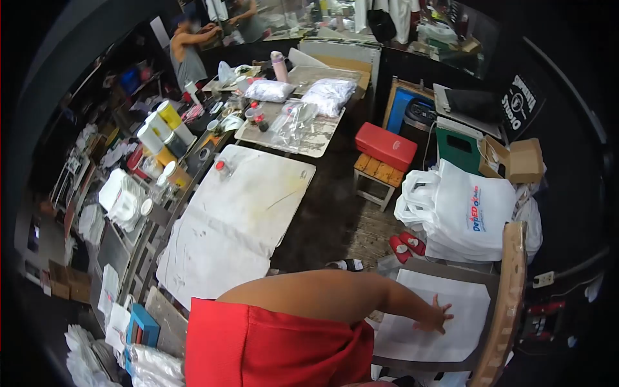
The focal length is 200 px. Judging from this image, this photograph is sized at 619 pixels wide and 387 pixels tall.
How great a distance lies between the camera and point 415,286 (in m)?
0.506

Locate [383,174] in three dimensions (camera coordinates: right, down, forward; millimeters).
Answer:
(459, -92, 1205)

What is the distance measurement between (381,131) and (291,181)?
0.745 meters

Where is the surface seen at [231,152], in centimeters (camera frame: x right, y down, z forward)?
(-43.6, -20.5, 102.5)

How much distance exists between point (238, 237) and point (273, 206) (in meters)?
0.201

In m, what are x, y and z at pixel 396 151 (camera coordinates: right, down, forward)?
(0.540, -0.238, 1.156)

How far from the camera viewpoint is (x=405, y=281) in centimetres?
52.3

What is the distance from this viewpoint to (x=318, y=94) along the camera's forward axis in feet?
3.433

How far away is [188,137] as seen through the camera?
1.079 m

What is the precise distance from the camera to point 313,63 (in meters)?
1.293

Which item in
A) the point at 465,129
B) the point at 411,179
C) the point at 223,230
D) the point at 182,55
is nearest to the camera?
the point at 411,179

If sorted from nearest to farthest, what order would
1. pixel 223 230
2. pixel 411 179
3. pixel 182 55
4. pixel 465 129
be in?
pixel 411 179
pixel 223 230
pixel 465 129
pixel 182 55

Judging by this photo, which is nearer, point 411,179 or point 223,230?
point 411,179

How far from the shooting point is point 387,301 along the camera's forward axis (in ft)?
0.998

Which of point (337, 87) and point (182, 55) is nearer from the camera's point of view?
point (337, 87)

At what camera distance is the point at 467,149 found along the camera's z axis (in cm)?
83.0

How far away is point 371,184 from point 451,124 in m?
0.883

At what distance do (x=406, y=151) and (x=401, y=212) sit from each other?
59.5 centimetres

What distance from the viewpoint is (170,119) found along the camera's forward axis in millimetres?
918

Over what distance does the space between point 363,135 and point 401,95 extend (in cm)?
67.6

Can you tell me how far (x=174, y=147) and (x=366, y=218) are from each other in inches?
58.09

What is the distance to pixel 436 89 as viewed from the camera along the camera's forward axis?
3.600 ft
